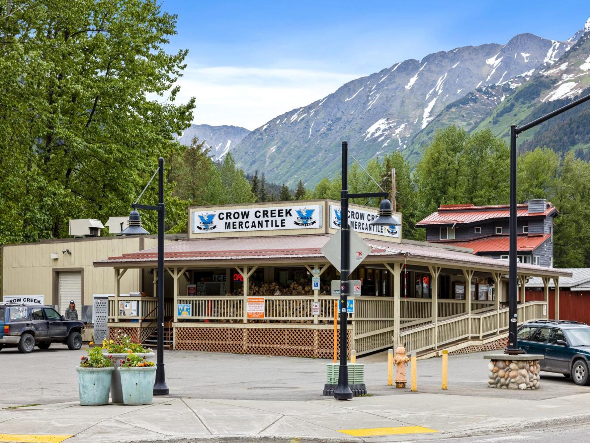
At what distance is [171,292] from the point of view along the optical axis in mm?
34882

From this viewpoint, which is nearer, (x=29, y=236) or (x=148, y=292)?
(x=148, y=292)

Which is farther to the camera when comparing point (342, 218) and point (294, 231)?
point (294, 231)

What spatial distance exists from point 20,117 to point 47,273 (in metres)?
9.03

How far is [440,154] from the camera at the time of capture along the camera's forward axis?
77.9 m

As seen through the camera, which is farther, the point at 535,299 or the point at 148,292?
the point at 535,299

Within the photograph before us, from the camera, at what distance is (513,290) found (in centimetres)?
1862

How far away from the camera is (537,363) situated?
19.2 metres

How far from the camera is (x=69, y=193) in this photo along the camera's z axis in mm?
42923

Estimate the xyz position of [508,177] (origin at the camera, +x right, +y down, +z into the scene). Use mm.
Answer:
(20208, -4110, 78722)

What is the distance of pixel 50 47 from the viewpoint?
1676 inches

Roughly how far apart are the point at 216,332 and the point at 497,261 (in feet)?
40.1

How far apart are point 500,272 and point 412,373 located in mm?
16903

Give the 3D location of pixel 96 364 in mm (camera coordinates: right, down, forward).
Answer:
(-3504, 2509, 14685)

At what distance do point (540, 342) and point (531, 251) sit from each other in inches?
1529

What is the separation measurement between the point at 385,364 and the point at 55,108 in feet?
79.4

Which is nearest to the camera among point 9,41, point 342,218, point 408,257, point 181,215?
point 342,218

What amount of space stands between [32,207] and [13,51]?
24.6 feet

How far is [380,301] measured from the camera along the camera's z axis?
1166 inches

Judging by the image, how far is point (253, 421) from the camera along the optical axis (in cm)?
1297

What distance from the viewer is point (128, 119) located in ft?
149

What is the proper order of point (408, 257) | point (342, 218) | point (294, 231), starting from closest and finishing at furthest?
point (342, 218) → point (408, 257) → point (294, 231)

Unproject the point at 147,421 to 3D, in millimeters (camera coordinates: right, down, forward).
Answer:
(-2260, 3077, 12808)
